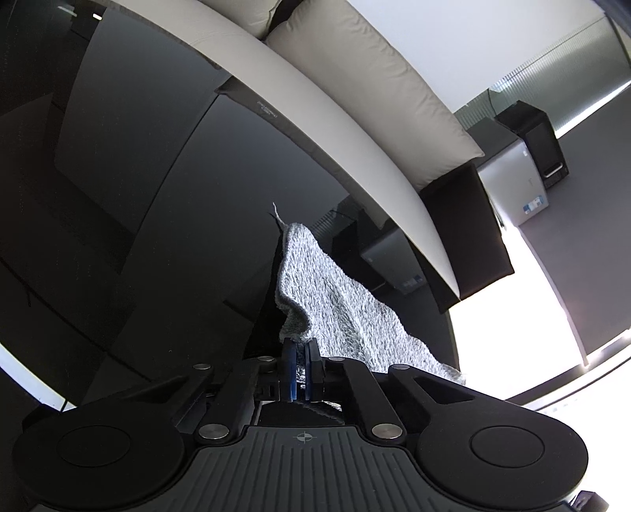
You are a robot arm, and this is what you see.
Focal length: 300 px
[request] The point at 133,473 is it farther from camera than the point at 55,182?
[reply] No.
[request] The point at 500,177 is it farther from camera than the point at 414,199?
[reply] Yes.
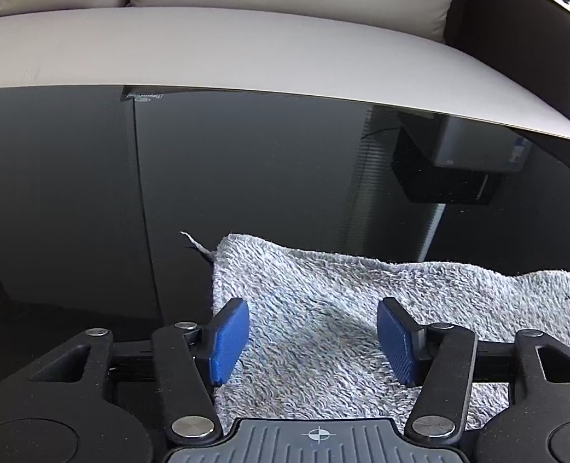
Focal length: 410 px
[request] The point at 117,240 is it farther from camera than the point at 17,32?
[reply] No.
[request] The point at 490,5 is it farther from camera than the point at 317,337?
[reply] Yes.
